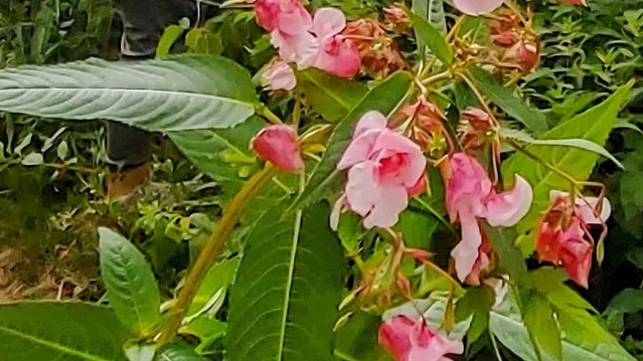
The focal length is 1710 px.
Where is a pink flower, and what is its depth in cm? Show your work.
Pixel: (477, 208)
Edges: (472, 282), (482, 167)
Size in pixels = √((482 − 472)² + (282 − 167)²) = 115 px
Real size ≈ 4.0 cm
Distance = focal length × real size / size in pixels = 1710 × 4.0 / 115 = 59.5 cm
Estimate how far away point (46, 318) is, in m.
0.685
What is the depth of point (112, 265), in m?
0.717
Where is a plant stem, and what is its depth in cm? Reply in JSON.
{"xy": [169, 334], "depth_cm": 67.6}
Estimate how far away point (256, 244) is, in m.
0.623
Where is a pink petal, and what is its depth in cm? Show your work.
Pixel: (466, 186)
Edges: (465, 212), (467, 155)
Size in pixels = √((467 − 465)² + (212 − 155)²) = 57 px
Real size ≈ 2.0 cm
Distance = focal length × real size / size in pixels = 1710 × 2.0 / 57 = 60.0 cm
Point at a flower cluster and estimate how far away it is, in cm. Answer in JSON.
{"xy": [429, 135], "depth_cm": 58.6}
